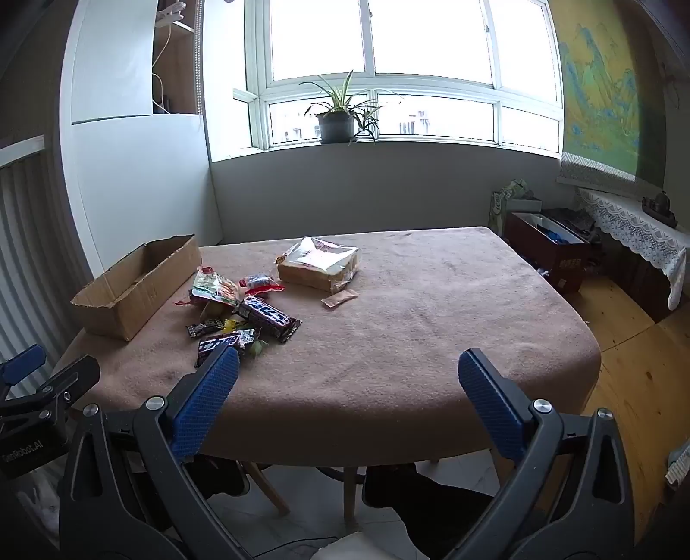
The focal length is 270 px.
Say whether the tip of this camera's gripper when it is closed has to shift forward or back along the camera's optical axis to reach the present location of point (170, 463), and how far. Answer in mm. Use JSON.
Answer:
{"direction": "back", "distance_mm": 89}

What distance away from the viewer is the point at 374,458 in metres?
0.207

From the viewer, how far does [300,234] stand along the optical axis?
3.333ft

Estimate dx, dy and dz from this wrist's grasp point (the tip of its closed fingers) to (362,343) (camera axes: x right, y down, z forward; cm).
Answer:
(1.7, 4.0, 14.7)

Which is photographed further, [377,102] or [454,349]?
[377,102]

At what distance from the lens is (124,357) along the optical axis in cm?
24.8

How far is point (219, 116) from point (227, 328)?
100.7 cm

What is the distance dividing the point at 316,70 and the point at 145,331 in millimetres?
1699

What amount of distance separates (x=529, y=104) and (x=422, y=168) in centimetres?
143.1

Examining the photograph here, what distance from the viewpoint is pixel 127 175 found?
1.490ft

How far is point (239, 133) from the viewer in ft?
4.160

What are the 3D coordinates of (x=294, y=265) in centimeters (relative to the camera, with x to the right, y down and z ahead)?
(-7.6, -1.0, 38.8)

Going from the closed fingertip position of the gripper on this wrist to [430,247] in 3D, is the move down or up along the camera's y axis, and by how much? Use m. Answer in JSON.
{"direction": "up", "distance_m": 0.084}

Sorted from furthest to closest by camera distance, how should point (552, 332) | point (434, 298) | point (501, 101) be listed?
1. point (501, 101)
2. point (434, 298)
3. point (552, 332)

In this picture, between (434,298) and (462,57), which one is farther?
(462,57)

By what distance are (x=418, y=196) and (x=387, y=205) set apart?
0.123 metres

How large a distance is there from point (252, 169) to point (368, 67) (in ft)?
3.551

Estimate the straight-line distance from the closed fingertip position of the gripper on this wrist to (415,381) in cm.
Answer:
13.2

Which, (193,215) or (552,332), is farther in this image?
(193,215)

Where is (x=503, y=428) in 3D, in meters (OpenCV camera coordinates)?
(0.050, 0.050, 0.062)

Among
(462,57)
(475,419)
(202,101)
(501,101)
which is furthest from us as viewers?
(501,101)

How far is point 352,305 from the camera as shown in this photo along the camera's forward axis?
0.340m

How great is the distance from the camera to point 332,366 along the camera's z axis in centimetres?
25.1

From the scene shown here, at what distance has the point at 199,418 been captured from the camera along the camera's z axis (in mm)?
69

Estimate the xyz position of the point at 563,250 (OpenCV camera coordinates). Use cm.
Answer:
(64.8, -6.6, 59.4)

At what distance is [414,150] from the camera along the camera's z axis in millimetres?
869

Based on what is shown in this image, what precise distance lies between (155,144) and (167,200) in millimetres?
180
